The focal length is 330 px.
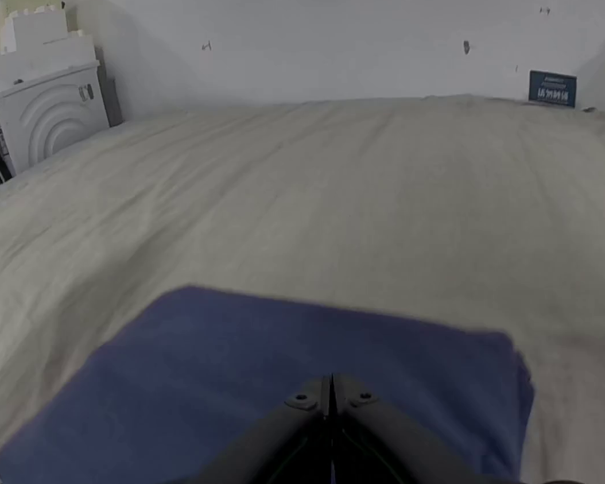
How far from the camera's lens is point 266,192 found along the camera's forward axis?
15.19 inches

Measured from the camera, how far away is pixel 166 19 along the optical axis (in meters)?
1.124

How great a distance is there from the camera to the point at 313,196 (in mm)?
362

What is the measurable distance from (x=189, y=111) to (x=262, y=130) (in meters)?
0.759

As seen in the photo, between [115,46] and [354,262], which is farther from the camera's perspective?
[115,46]

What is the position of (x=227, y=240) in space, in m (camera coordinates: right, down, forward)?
(-0.072, -0.001, 0.310)

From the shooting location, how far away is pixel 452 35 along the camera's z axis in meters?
0.832

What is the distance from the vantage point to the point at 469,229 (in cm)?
26.8

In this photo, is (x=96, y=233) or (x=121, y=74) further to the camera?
(x=121, y=74)

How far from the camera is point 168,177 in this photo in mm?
487

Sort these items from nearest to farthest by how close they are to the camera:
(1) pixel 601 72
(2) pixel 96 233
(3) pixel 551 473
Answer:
(3) pixel 551 473 < (2) pixel 96 233 < (1) pixel 601 72

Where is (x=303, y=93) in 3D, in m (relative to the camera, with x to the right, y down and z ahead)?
(-0.005, -0.544, 1.119)

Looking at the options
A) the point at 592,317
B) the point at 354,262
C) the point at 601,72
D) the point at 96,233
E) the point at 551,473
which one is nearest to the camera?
the point at 551,473

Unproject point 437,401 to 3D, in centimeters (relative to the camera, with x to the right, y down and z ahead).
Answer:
(6.3, 7.7, 13.6)

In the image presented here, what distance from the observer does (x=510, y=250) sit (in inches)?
9.27

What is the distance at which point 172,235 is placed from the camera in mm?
333

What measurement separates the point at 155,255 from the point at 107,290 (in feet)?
0.198

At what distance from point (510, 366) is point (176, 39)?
152.8 cm

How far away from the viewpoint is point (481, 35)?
2.604ft

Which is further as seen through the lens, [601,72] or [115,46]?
[115,46]

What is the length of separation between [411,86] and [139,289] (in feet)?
3.394

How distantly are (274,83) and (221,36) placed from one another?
0.998 ft

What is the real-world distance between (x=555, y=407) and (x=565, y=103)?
1.138 metres
